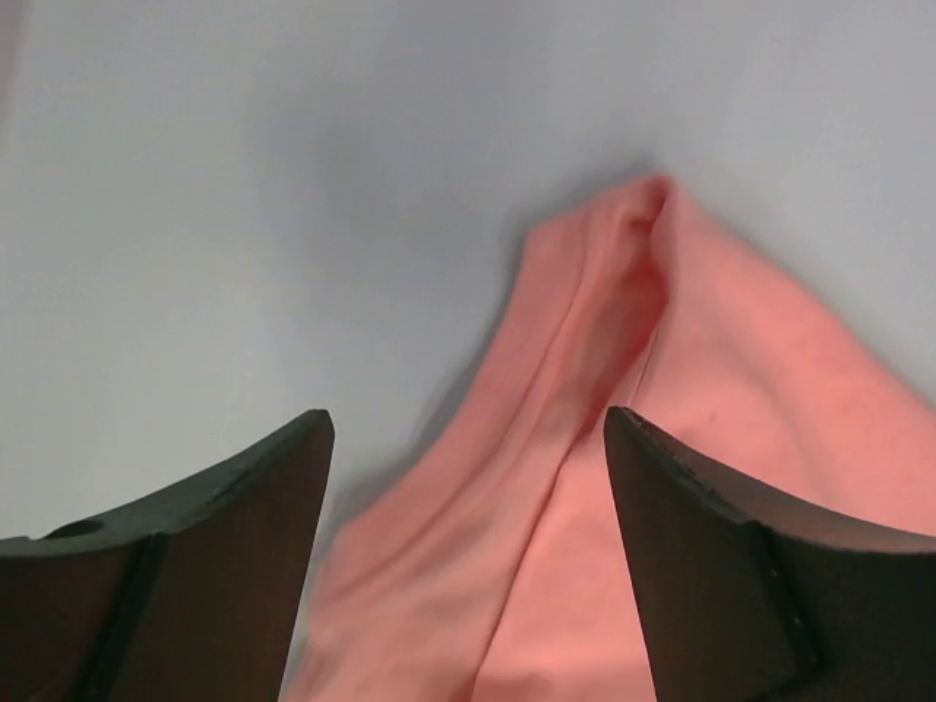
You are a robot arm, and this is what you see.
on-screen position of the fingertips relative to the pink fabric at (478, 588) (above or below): Above.
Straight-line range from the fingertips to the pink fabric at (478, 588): 4.1 in.
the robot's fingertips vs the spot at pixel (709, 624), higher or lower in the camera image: Higher.
